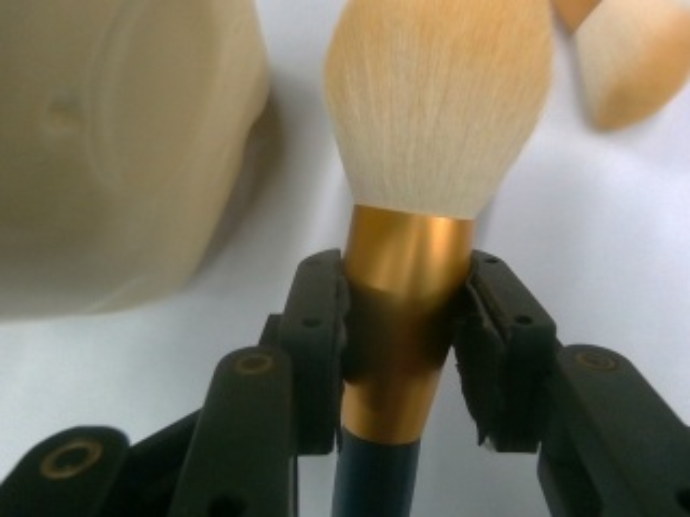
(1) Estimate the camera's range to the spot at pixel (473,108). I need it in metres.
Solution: It's about 0.067 m away.
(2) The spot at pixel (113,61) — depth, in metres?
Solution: I'd estimate 0.056 m.
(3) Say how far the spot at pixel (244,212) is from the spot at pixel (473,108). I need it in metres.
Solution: The distance is about 0.079 m.
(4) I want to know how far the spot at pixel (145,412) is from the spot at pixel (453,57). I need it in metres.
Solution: Around 0.114 m.
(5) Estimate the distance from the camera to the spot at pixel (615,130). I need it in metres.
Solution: That's 0.138 m.
